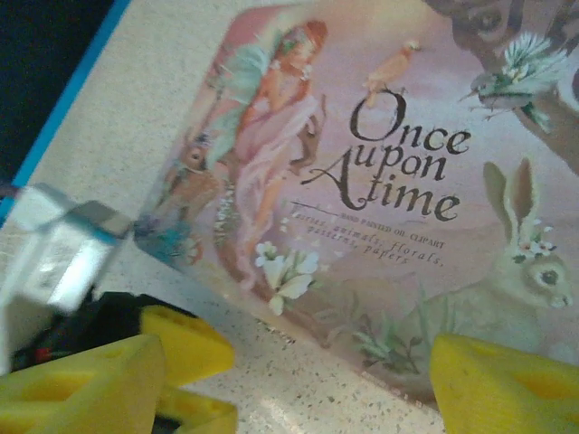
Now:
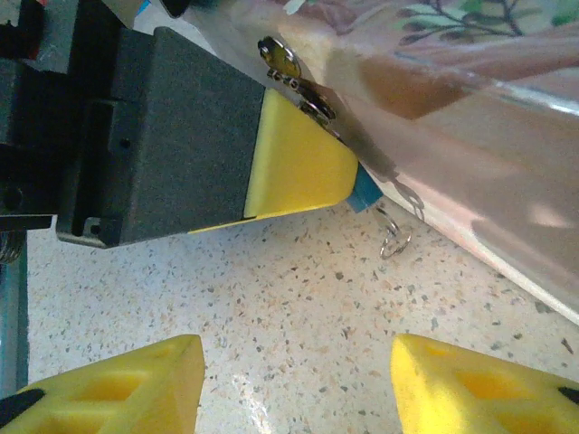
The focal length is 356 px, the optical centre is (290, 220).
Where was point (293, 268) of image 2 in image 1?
[298, 396]
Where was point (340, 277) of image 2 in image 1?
[332, 400]
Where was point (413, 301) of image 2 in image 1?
[382, 413]
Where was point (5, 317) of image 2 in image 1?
out of view
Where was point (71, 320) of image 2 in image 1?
out of view
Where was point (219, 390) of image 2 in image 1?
out of view
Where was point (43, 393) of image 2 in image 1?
on the gripper
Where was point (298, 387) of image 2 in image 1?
out of view
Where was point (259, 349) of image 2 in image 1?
out of view
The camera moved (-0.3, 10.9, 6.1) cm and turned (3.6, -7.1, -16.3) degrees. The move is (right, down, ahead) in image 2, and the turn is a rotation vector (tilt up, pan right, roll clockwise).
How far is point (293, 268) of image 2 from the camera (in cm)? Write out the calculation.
Same point in image 1: (298, 396)
Lens distortion: small
Without the rotation = (298, 396) rotated by (-3.6, 7.1, 16.3) degrees = (288, 426)
Parallax in y = 426 − 268 = 158 px
Pixels from centre = 426 − 220 = 206 px
Depth = (focal length × move down − pixels from centre × move ahead) ÷ parallax = (356 × 10.9 − 206 × 6.1) ÷ 158 = (3880.4 − 1256.6) ÷ 158 = 2623.8 ÷ 158 = 16.6 cm
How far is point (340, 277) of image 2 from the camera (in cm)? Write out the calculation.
Same point in image 1: (332, 400)
Lens distortion: small
Without the rotation = (332, 400) rotated by (-3.6, 7.1, 16.3) degrees = (321, 443)
Parallax in y = 443 − 277 = 166 px
Pixels from centre = 443 − 220 = 223 px
Depth = (focal length × move down − pixels from centre × move ahead) ÷ parallax = (356 × 10.9 − 223 × 6.1) ÷ 166 = (3880.4 − 1360.3) ÷ 166 = 2520.1 ÷ 166 = 15.2 cm
